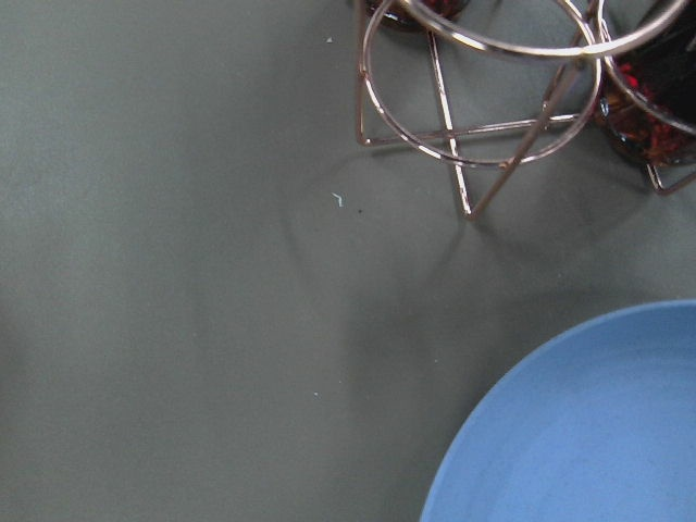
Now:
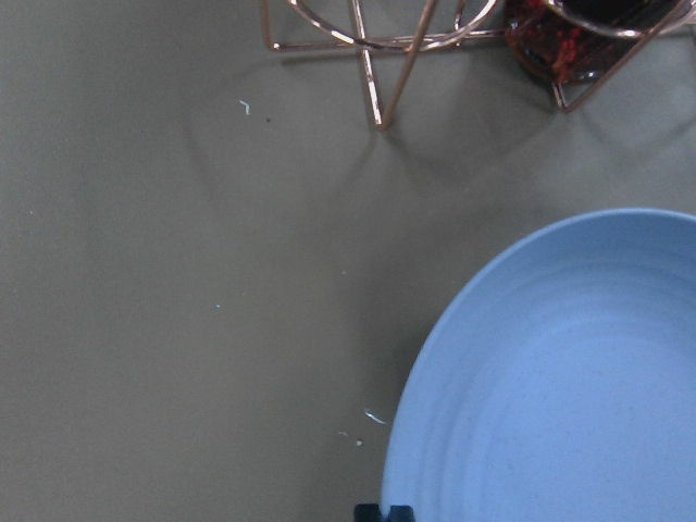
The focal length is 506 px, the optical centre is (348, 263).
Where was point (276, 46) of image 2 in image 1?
[368, 141]
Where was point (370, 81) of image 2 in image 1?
[458, 169]
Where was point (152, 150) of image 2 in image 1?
[254, 243]
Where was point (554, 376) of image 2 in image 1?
[658, 476]
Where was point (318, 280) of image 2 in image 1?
[410, 369]
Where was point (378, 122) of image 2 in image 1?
[468, 212]
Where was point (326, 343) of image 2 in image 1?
[420, 434]
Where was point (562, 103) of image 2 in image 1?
[659, 186]
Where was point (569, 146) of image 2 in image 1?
[666, 227]
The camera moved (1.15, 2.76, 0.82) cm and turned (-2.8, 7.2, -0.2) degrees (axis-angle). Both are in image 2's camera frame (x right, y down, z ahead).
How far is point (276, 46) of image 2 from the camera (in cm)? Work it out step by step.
In image 1: (368, 141)
Lens distortion: small
With the camera's turn undone = (368, 141) rotated by (2.8, -7.2, 0.2) degrees = (305, 114)
Shift in y = 114 - 46 = 68 px
Pixels from centre = 114 - 263 = -149 px
Depth = (focal length · move down - pixels from centre · move ahead) / shift = (506 · 2.76 - (-149) · 0.82) / 68 = (1396.56 - (-122.18)) / 68 = 1518.74 / 68 = 22.3 cm
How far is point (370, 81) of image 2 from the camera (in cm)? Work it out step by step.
In image 1: (458, 169)
Lens distortion: small
With the camera's turn undone = (458, 169) rotated by (2.8, -7.2, 0.2) degrees = (394, 145)
Shift in y = 145 - 81 = 64 px
Pixels from centre = 145 - 263 = -118 px
Depth = (focal length · move down - pixels from centre · move ahead) / shift = (506 · 2.76 - (-118) · 0.82) / 64 = (1396.56 - (-96.76)) / 64 = 1493.32 / 64 = 23.3 cm
